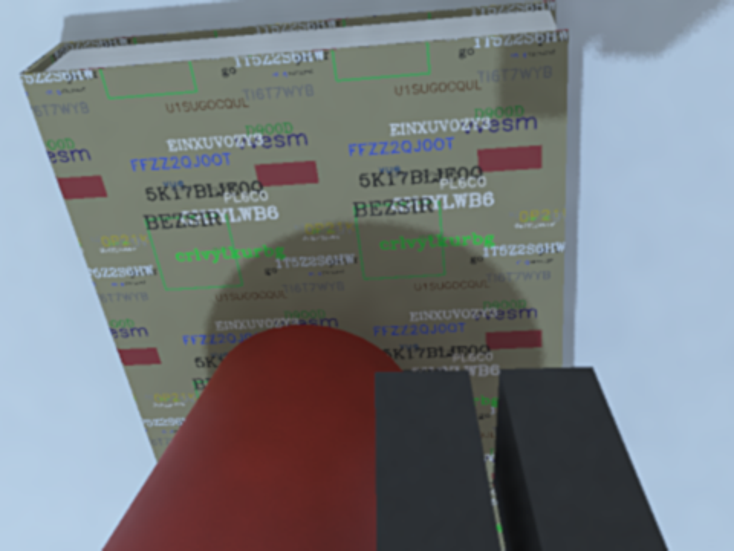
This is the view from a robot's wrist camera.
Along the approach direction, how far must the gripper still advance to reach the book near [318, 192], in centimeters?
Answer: 9.4 cm
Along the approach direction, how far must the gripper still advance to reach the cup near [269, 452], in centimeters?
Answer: 3.9 cm
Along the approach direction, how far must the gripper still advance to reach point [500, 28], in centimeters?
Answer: 10.0 cm
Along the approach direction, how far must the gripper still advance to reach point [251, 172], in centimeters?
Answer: 9.5 cm
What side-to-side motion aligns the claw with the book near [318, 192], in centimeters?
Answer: 3.0 cm left
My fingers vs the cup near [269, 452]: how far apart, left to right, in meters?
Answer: 0.039 m left
